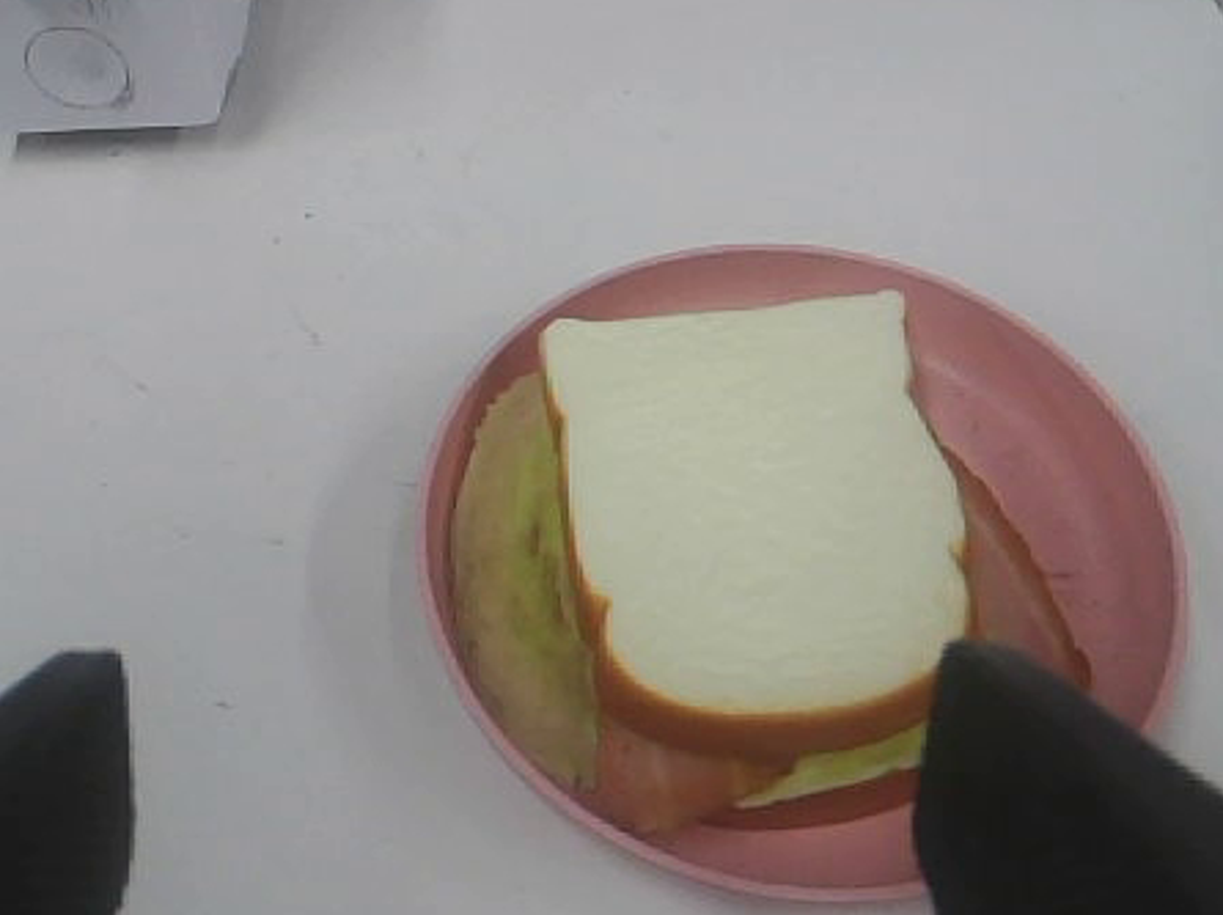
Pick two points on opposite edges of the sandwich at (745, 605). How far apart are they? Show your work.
True size ≈ 14.7 cm
Opposite edges: (602, 322), (845, 803)
Size in the image = √((845 - 602)² + (803 - 322)²) = 539 px
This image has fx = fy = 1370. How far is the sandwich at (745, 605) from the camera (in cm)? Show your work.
Distance from the camera = focal length × true size / size in the image = 1370 × 14.7 / 539 = 37.4 cm
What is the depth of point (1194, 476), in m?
0.428
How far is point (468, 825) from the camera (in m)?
0.364
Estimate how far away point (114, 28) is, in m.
0.485
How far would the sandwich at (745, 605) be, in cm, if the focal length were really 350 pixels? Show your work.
Distance from the camera = focal length × true size / size in the image = 350 × 14.7 / 539 = 9.5 cm
